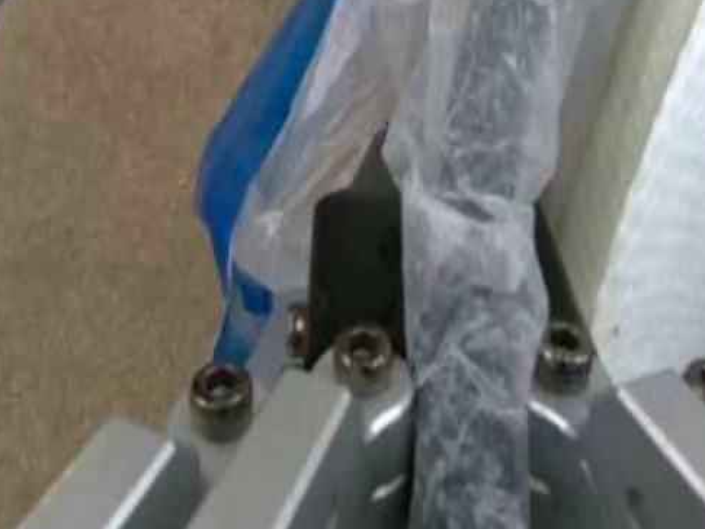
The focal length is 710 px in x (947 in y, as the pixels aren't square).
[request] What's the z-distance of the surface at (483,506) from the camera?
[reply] 9.6cm
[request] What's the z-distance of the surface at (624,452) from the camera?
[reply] 8.6cm
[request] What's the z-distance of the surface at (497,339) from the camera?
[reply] 10.0cm
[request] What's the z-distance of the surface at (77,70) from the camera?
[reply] 43.6cm
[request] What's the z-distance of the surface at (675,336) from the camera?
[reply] 13.0cm
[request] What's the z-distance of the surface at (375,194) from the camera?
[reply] 12.3cm
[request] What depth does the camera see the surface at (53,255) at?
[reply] 40.1cm
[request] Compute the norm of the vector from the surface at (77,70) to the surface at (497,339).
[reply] 39.9cm
